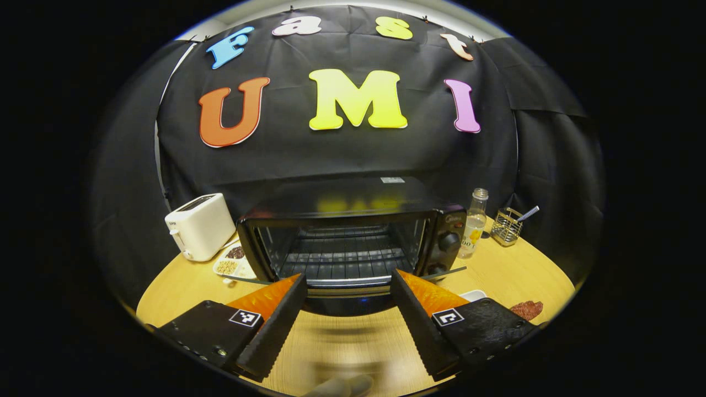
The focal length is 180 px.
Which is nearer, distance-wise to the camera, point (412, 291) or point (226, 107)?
point (412, 291)

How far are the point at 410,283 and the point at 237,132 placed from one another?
2.322 ft

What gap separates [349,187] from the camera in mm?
347

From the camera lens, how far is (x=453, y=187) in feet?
2.18

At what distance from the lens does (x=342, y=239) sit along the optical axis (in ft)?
1.39

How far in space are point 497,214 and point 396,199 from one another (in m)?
0.41

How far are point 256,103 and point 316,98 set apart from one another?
9.07 inches

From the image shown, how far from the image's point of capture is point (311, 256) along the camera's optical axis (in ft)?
1.16

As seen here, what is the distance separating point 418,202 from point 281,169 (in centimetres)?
49.4

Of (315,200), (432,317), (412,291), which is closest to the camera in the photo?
(432,317)

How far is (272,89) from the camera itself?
479 millimetres

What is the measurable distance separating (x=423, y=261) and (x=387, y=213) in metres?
0.13

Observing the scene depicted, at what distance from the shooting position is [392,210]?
0.766ft

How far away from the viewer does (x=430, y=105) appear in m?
0.54

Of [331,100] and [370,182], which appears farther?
[331,100]

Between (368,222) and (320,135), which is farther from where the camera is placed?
(320,135)

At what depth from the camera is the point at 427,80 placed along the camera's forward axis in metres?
0.51

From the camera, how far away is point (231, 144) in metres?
0.51

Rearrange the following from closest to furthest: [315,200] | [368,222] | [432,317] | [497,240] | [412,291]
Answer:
1. [432,317]
2. [412,291]
3. [368,222]
4. [315,200]
5. [497,240]

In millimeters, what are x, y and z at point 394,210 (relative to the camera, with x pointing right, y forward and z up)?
(57, 231, -13)

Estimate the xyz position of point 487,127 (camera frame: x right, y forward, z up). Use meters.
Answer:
(0.651, 0.586, 0.412)

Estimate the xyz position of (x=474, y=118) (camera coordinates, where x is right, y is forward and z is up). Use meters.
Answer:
(0.547, 0.563, 0.428)

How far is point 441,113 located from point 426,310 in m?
0.75
